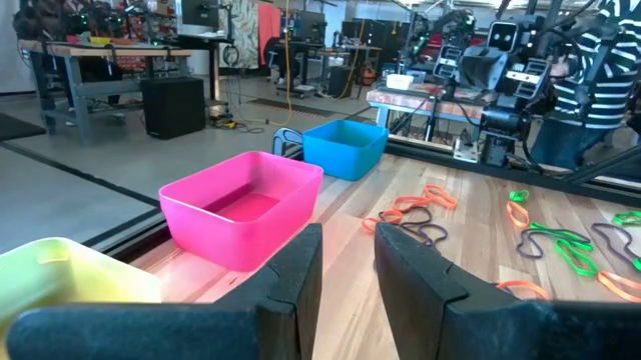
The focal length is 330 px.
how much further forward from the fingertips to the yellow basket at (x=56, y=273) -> ~115 mm
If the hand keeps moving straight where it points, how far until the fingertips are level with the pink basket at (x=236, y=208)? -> ~319 mm
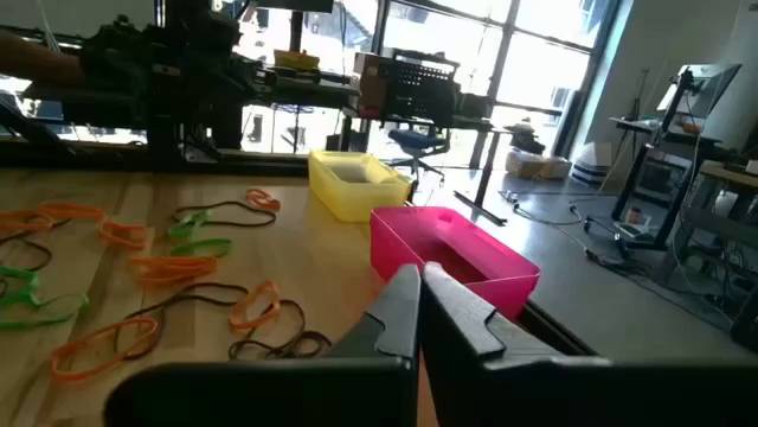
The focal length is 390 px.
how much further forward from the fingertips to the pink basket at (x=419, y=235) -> ~387 mm
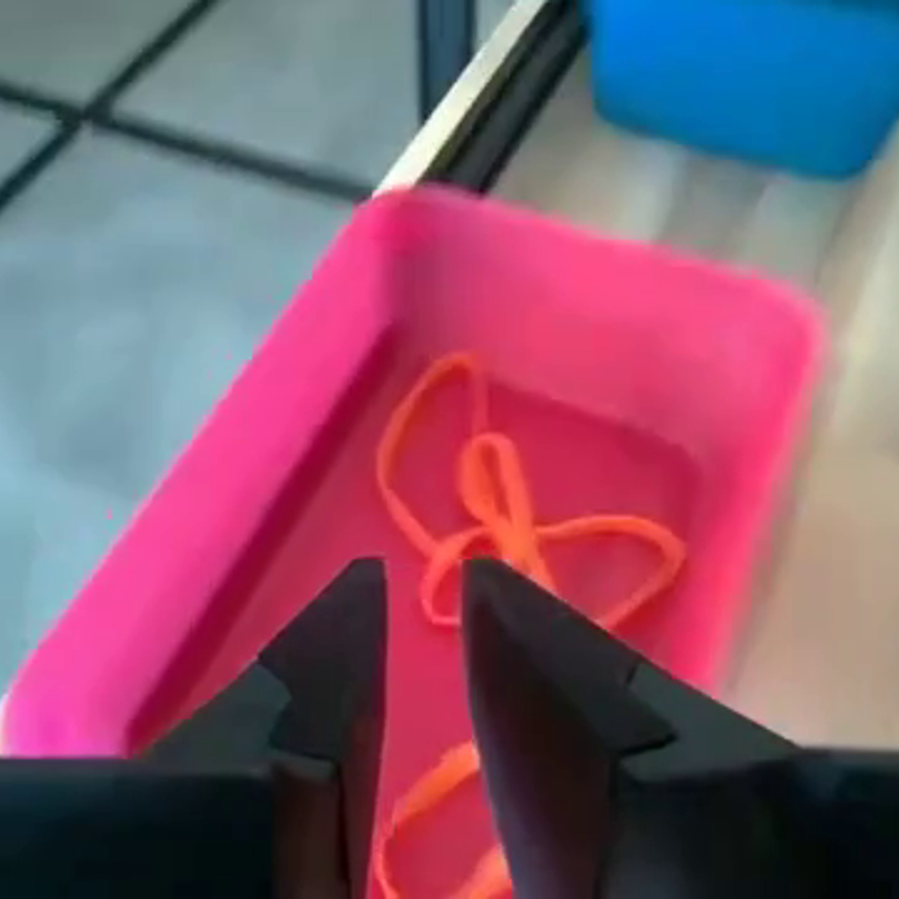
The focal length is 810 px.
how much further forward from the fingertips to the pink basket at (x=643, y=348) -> ~135 mm
